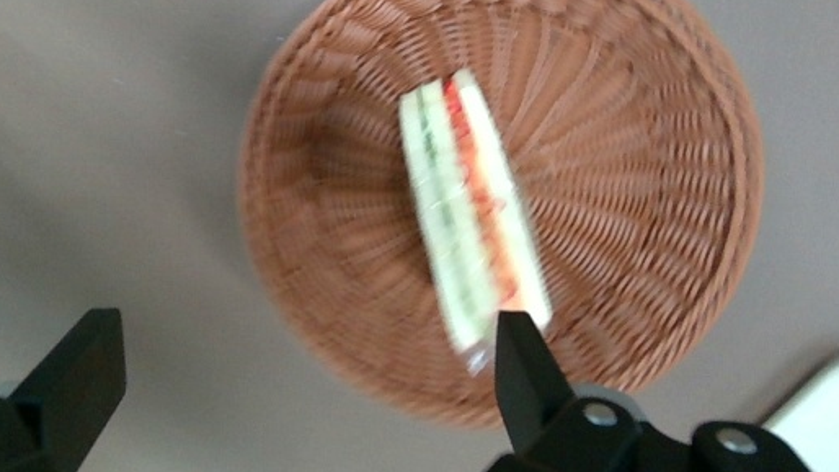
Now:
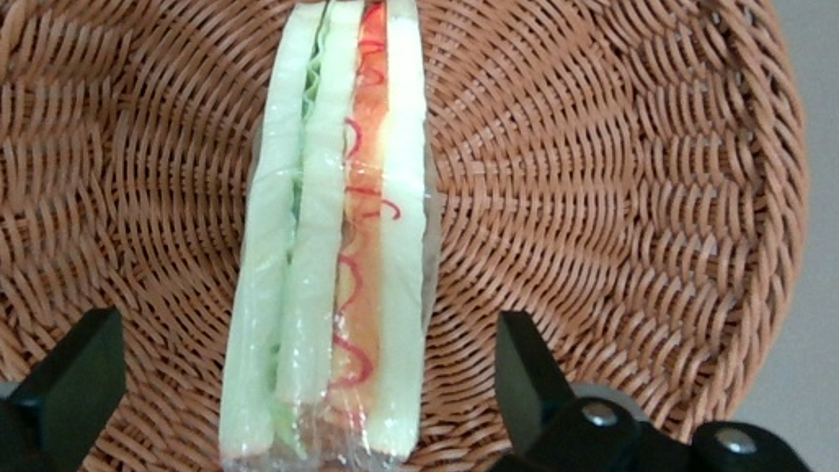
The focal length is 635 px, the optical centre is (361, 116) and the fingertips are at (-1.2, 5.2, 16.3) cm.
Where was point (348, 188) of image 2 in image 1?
[472, 201]
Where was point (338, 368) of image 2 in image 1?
[499, 294]
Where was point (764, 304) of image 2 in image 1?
[734, 249]
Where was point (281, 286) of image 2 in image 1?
[457, 264]
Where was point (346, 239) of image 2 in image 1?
[481, 229]
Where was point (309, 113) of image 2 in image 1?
[435, 165]
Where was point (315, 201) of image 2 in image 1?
[458, 215]
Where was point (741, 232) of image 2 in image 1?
[721, 203]
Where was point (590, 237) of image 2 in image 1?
[630, 207]
